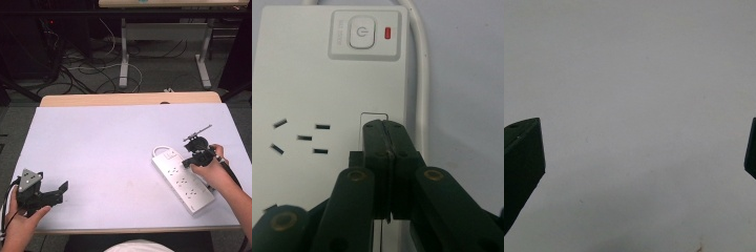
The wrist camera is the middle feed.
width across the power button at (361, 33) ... 1.4cm
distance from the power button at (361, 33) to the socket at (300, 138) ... 6.5cm
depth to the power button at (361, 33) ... 12.2cm
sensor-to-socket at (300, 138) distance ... 11.9cm
